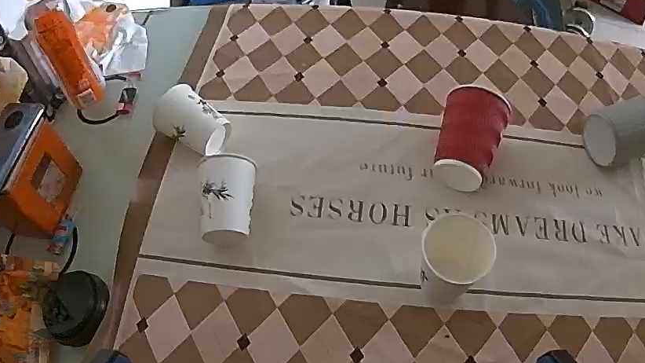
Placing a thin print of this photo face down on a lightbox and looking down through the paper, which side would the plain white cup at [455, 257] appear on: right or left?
Left.
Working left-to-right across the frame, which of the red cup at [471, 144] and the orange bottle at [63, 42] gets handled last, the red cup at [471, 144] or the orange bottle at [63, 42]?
The red cup.
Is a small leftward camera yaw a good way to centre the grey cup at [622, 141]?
No.
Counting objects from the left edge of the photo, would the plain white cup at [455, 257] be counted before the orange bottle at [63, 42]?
No.
